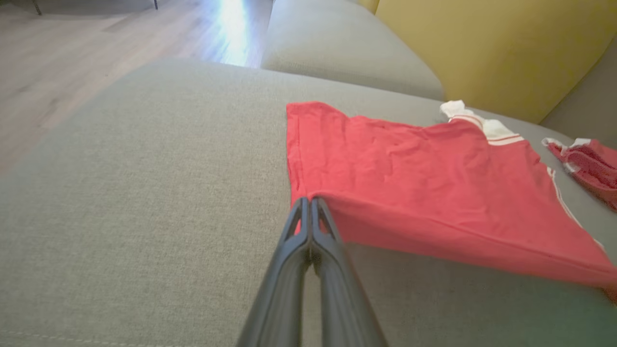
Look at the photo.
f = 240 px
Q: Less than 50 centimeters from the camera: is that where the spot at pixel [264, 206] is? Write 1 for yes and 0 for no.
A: 1
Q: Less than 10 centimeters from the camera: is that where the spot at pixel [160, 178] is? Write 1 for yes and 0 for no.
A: 0
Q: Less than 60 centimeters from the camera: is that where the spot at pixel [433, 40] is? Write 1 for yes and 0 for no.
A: 0
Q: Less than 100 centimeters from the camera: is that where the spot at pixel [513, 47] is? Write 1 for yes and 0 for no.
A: 1
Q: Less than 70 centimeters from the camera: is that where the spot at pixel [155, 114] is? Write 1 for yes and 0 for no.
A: 1
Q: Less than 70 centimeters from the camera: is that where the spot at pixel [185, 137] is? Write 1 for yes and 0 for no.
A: 1
